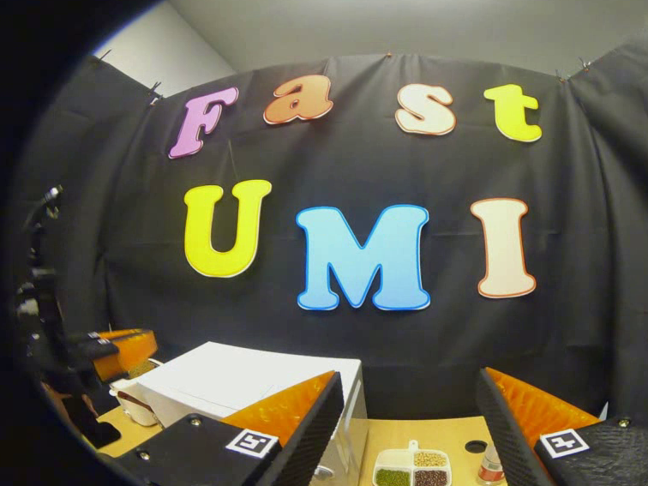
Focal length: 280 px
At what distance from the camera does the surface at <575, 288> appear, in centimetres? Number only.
48.8
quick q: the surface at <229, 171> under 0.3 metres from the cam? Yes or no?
No.
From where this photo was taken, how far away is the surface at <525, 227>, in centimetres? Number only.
57.8
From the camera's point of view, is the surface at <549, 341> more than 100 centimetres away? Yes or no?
No.
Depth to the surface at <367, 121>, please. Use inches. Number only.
28.1
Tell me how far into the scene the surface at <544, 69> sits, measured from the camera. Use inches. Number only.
23.7
